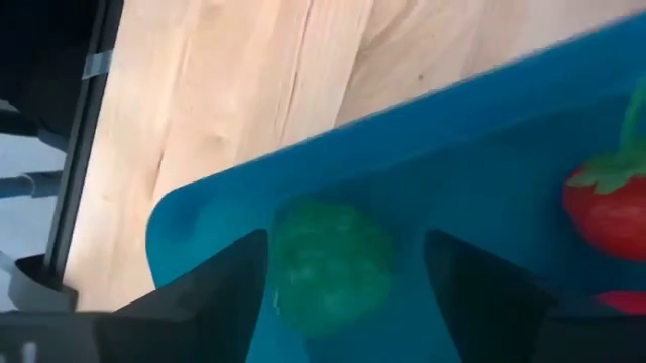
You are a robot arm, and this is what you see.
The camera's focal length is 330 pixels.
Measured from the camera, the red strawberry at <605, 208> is 0.10 metres away.
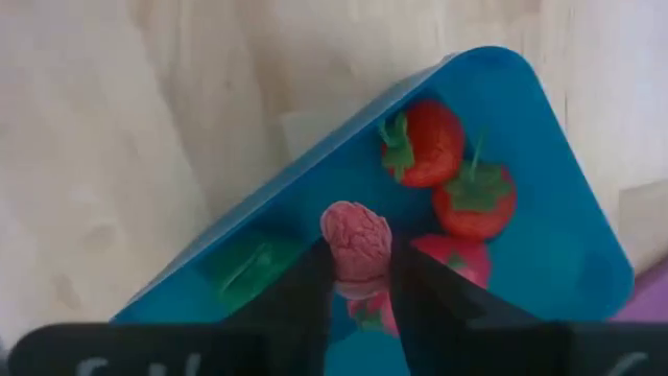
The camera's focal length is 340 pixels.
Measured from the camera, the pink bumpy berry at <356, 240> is 0.10 metres away.
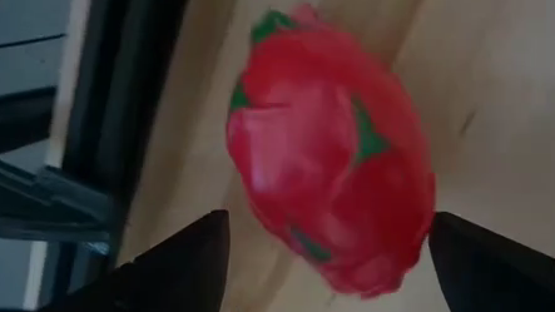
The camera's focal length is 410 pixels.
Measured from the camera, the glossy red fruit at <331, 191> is 0.09 metres away.
